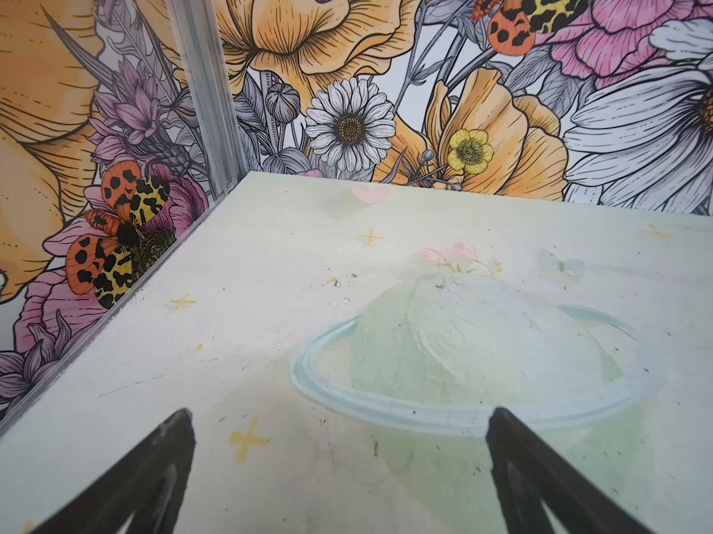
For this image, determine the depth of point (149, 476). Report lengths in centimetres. 7.1
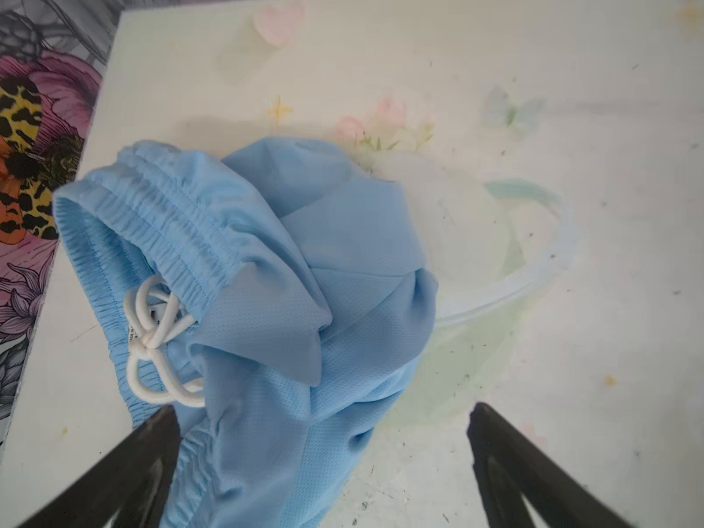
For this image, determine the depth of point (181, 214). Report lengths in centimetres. 17.2
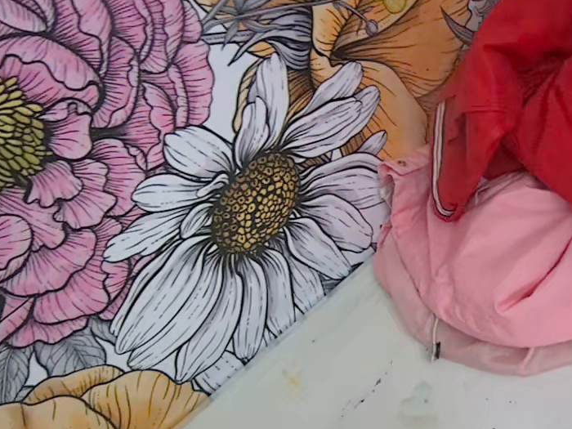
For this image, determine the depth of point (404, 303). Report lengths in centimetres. 53.8
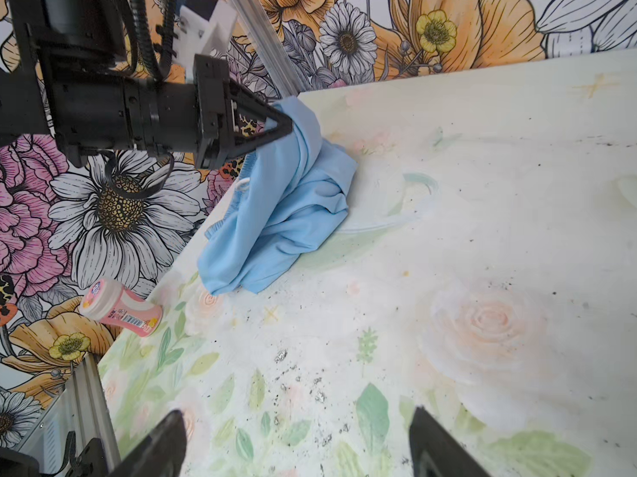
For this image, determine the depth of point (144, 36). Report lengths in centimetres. 21.3
